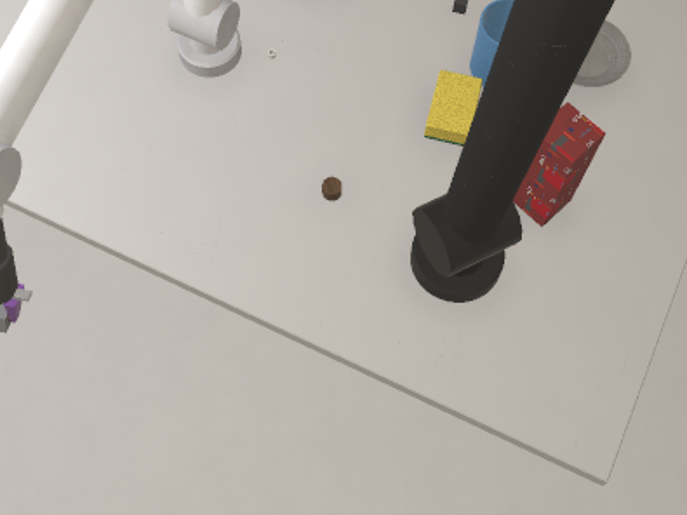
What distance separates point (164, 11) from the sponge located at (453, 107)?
Roughly 0.51 m.
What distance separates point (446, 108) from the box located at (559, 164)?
Roughly 0.25 m.
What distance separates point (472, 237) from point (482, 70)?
Roughly 0.38 m.
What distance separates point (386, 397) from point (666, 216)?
Roughly 0.90 m.
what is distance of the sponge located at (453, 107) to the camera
Roughly 1.43 m.
